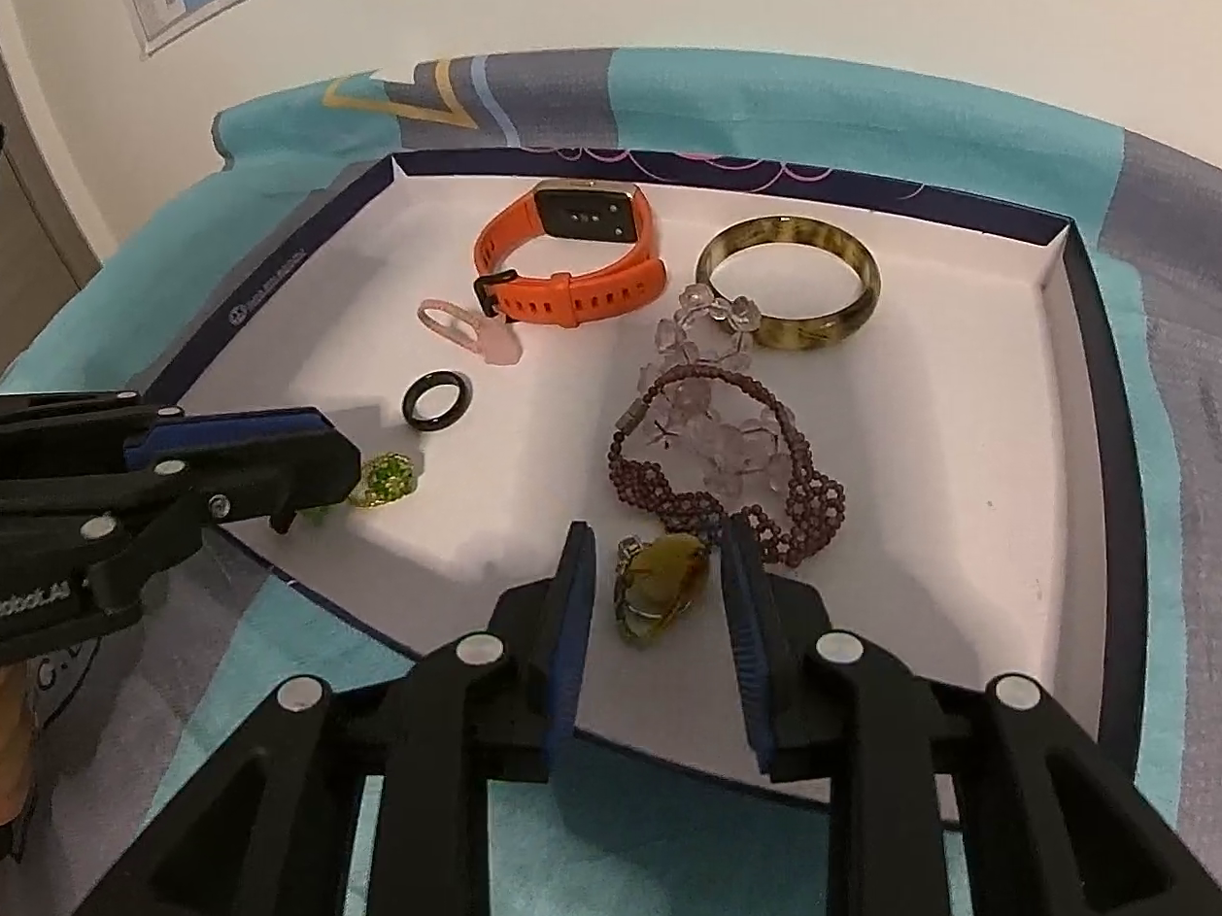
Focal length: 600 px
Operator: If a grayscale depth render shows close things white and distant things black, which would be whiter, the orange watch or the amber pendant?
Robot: the amber pendant
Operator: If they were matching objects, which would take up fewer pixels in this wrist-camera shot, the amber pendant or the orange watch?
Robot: the orange watch
